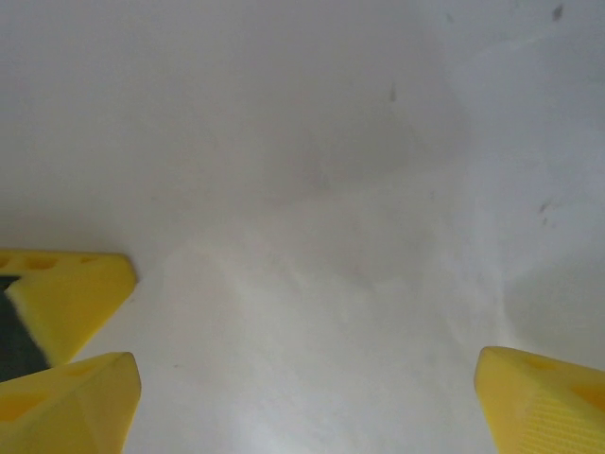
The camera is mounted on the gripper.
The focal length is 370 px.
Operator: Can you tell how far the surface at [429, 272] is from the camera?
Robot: Roughly 11.1 cm
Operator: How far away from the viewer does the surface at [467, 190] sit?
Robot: Roughly 9.7 cm
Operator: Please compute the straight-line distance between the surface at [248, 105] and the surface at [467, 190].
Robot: Roughly 7.8 cm
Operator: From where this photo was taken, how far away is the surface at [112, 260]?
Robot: Roughly 15.0 cm
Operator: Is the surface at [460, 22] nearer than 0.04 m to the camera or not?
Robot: No
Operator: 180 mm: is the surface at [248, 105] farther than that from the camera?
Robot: No
